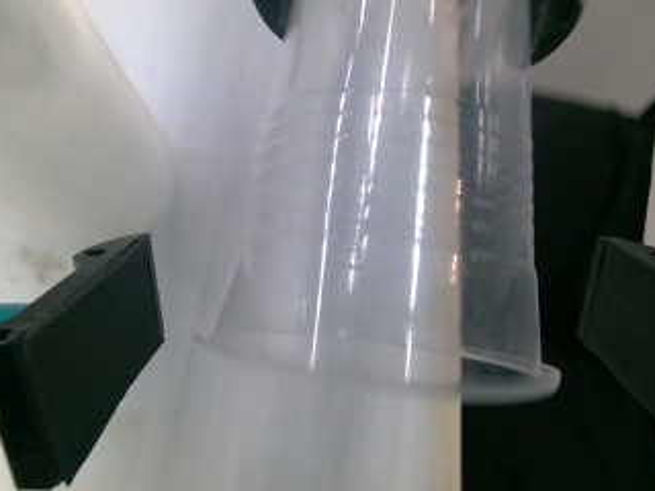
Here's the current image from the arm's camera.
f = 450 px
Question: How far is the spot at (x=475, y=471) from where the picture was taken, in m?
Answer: 0.300 meters, roughly.

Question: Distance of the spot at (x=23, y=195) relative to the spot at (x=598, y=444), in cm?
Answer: Around 37.7 centimeters.

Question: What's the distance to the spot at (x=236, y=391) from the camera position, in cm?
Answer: About 18.8 centimeters.

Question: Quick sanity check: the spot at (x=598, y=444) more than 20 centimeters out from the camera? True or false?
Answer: True.

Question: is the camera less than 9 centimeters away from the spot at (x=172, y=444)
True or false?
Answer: False.

